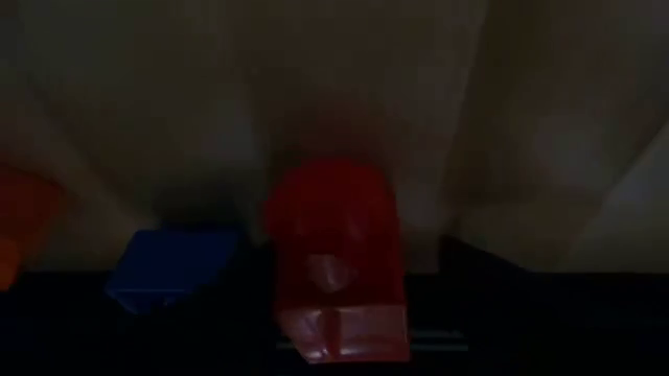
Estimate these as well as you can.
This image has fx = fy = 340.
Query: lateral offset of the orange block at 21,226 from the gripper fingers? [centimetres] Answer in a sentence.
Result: That's 9.1 cm to the left.
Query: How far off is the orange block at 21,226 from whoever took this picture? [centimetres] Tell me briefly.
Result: 8.6 cm, roughly.
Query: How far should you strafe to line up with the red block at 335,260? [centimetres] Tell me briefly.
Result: Approximately 1.1 cm to the left.
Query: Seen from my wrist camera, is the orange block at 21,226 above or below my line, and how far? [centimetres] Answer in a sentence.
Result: That's 1.7 cm up, gripper frame.
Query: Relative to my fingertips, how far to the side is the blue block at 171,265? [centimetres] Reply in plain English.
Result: 5.4 cm to the left to line up with the blue block at 171,265.
